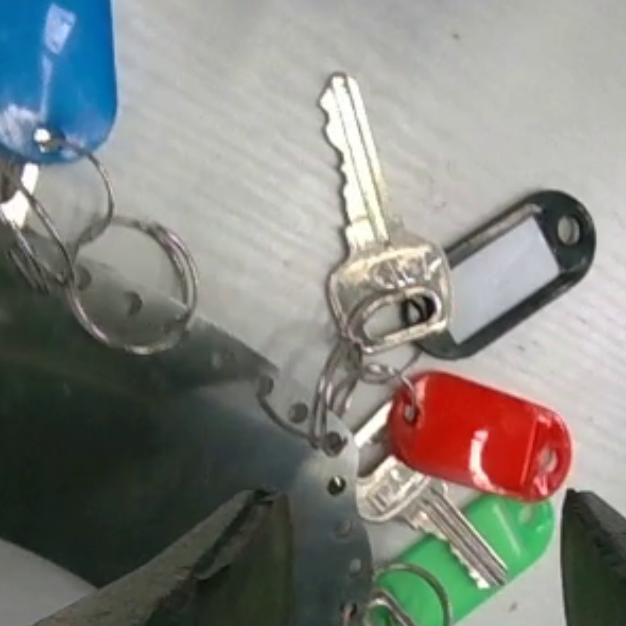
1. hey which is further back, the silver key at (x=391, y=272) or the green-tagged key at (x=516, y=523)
The green-tagged key.
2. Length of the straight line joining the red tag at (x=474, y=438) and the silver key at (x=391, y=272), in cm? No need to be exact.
Roughly 4 cm.
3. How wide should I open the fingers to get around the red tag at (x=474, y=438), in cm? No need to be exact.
Roughly 2 cm.
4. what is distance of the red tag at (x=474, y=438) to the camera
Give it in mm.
Roughly 196 mm.
